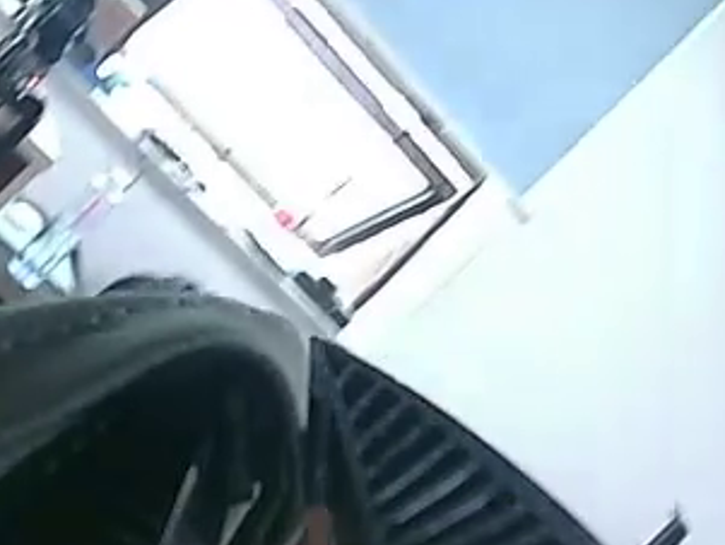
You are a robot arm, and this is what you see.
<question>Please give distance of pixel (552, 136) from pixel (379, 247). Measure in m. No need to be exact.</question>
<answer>0.5 meters</answer>
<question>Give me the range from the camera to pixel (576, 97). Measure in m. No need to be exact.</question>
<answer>2.3 meters</answer>
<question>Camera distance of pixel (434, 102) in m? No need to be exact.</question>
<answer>2.2 meters</answer>
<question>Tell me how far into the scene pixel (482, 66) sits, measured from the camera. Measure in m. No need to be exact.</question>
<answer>2.2 meters</answer>
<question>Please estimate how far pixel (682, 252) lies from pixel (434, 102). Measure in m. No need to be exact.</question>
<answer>0.6 meters</answer>
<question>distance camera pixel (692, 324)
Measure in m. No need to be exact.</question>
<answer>2.4 meters</answer>
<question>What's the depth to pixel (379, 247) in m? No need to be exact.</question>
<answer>2.5 meters</answer>
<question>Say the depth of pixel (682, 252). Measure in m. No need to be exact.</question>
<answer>2.4 meters</answer>
